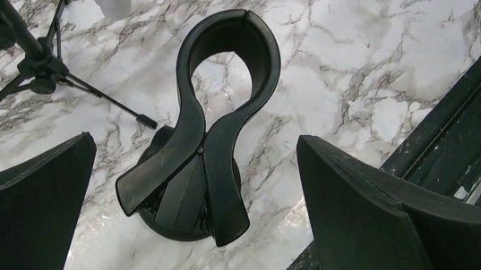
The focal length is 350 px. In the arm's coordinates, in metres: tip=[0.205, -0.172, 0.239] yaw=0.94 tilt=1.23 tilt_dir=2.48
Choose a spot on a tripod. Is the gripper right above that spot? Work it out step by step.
Tripod: at (42, 67)
Spot straight below the gripper: (197, 144)
Error right in the picture ≈ -0.133 m
Error up in the picture ≈ 0.105 m
Picture right, in the arm's axes = (cos(yaw), sin(yaw)) = (cos(0.94), sin(0.94)) = (0.590, 0.808)
Picture up, in the arm's axes = (-sin(yaw), cos(yaw)) = (-0.808, 0.590)
Move = error right × picture right + error up × picture up = -0.133 × (0.590, 0.808) + 0.105 × (-0.808, 0.590) = (-0.163, -0.046) m
New position = tip + move = (0.205, -0.172) + (-0.163, -0.046) = (0.042, -0.218) m
Length of the move = √((-0.163)² + (-0.046)²) = 0.169 m
Lined up (within 0.02 m)? 0.169 ≥ 0.02, so no
